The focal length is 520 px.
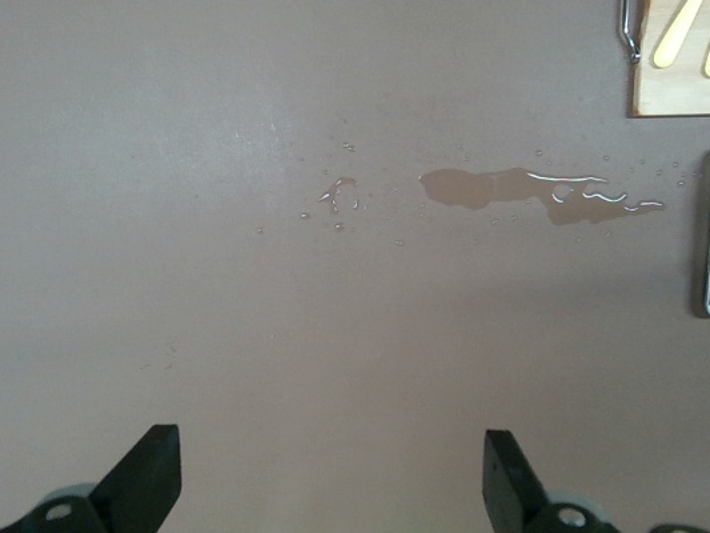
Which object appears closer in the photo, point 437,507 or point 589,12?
point 589,12

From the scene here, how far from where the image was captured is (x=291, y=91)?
0.593 metres

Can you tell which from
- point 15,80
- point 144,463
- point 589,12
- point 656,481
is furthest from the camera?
point 656,481

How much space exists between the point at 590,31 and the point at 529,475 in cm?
58.6

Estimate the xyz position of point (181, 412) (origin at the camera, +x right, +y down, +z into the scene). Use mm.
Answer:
(-226, 190, 677)

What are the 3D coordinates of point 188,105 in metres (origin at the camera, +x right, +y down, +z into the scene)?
(-0.194, -0.187, 0.601)

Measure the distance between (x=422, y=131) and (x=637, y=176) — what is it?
0.843 feet

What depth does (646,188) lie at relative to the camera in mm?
596

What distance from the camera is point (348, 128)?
1.962 feet

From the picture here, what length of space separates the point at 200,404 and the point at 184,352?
0.238 feet

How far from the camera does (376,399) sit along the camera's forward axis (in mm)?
660

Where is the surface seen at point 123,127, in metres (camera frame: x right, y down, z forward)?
(-0.273, -0.164, 0.609)

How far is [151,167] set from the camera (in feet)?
2.023

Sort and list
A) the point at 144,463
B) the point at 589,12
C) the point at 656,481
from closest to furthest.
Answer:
the point at 144,463 → the point at 589,12 → the point at 656,481

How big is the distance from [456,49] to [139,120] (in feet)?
1.232

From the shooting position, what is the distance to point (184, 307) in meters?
0.649

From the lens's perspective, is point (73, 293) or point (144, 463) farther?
point (73, 293)

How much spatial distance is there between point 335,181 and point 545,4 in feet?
1.003

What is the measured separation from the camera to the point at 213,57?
0.589 metres

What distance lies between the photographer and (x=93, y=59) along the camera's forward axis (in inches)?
23.42

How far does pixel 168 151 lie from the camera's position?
612mm

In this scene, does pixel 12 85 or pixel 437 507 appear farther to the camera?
pixel 437 507

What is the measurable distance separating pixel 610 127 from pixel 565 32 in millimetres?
118
